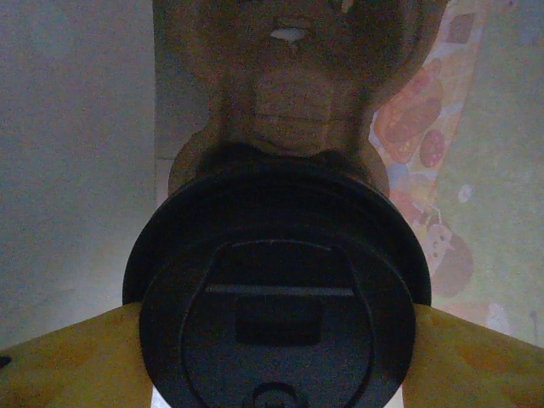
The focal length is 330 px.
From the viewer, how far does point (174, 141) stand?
0.178 metres

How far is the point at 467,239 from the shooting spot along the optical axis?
0.112 m

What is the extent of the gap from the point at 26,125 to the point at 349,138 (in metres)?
0.156

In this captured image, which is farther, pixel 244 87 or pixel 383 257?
pixel 244 87

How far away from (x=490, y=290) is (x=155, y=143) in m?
0.162

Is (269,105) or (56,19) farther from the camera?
(56,19)

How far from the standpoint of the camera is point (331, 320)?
0.245 feet

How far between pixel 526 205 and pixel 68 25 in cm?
19.1

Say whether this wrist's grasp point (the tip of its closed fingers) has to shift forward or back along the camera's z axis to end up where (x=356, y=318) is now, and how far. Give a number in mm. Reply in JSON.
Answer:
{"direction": "back", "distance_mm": 18}

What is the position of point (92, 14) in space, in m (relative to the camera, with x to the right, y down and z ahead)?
(-0.081, -0.085, 0.147)

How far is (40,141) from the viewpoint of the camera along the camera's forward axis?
0.166 metres

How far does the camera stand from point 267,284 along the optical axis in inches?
2.84

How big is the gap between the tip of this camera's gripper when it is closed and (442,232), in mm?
72

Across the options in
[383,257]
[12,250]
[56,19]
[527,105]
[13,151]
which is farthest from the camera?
[12,250]

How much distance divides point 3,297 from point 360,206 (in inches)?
8.99

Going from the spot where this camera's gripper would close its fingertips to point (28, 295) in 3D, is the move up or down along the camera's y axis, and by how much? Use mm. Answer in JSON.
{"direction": "down", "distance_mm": 23}

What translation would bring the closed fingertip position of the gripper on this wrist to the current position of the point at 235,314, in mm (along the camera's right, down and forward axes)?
(-10, -9, -19)

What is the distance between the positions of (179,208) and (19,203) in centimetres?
14.7

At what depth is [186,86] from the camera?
167 mm

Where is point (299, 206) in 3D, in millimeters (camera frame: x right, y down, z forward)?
(6, 1, 76)

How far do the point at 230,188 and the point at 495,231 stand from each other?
8.4 centimetres

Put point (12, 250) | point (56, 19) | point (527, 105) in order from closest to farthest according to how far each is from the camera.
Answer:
point (527, 105)
point (56, 19)
point (12, 250)

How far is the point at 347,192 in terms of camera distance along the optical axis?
3.26 inches

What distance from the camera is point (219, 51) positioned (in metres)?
0.106

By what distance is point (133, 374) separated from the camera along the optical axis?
3.03 inches

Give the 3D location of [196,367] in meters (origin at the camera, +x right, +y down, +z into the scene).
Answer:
(-0.018, 0.039, 0.078)

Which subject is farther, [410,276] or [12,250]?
[12,250]
